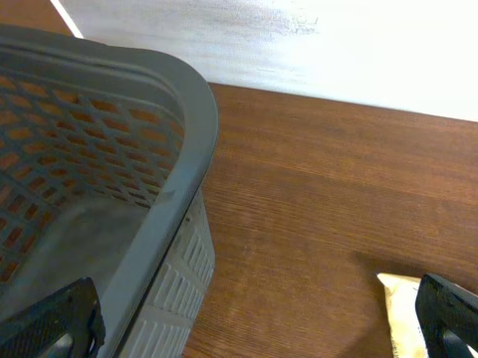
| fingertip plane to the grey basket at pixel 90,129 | 0.212 metres |
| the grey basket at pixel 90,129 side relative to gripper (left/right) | Left |
